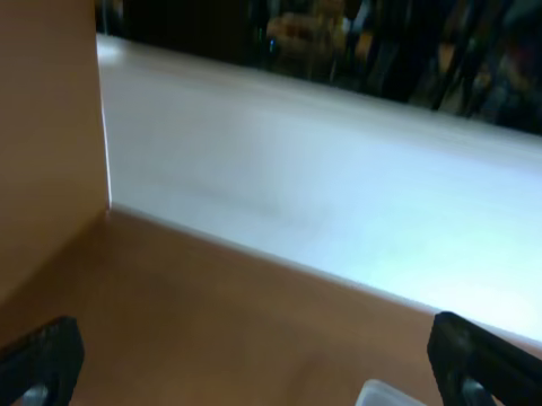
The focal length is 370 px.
Query: is the point at 223,158 further away than 1300mm from cam
Result: no
Query: Distance of the point at 351,82 from the lens (mm)? Just the number.
Result: 800
Query: Range to the point at 151,321 (mm)? Just the number.
Result: 682
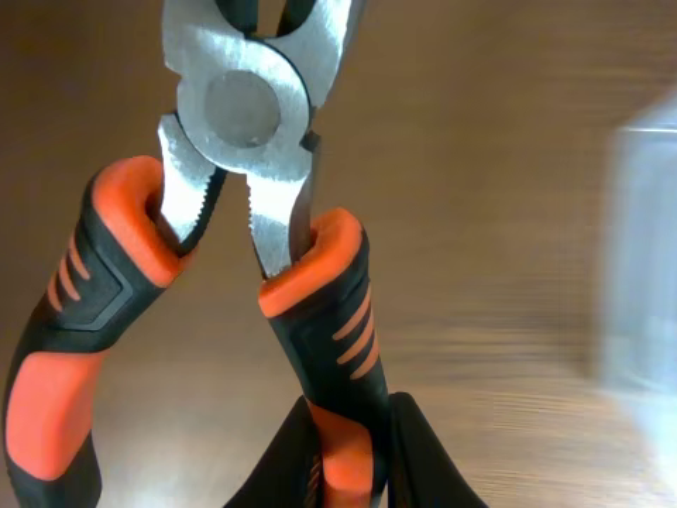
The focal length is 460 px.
Query: is the point at 450,75 further away than 700mm from cam
Result: no
Query: Distance of the point at 226,483 from the lens (mm)? Just the number.
Result: 307
Query: Range to the point at 617,453 (mm)? Just the number.
Result: 268
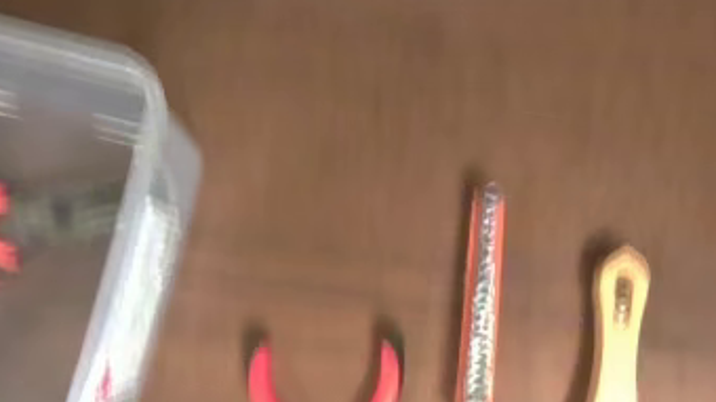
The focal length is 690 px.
Query: is the point at 655,320 further away than 200mm from cam
Result: yes
Query: Distance of the point at 447,211 from the lens (mm)? Just the number.
Result: 354
Query: Range to the point at 30,213 (mm)? Just the number.
Result: 364
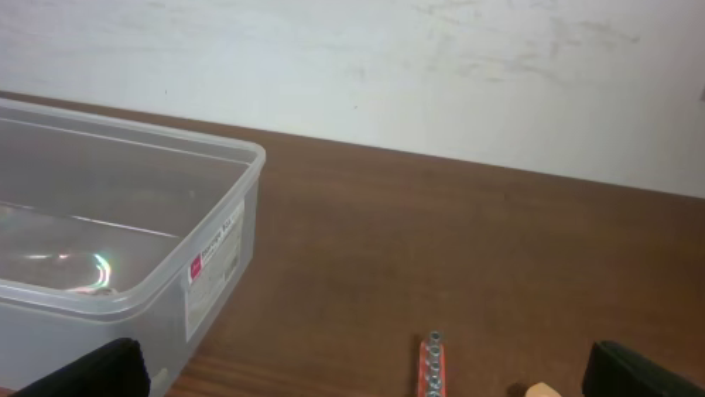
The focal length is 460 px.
Query: is the point at 38,157 further away than 600mm from cam
Result: no
Query: Distance of the point at 379,255 from the lens (mm)? Just the number.
Result: 419
Query: Range to the point at 660,260 (mm)? Just the number.
Result: 455
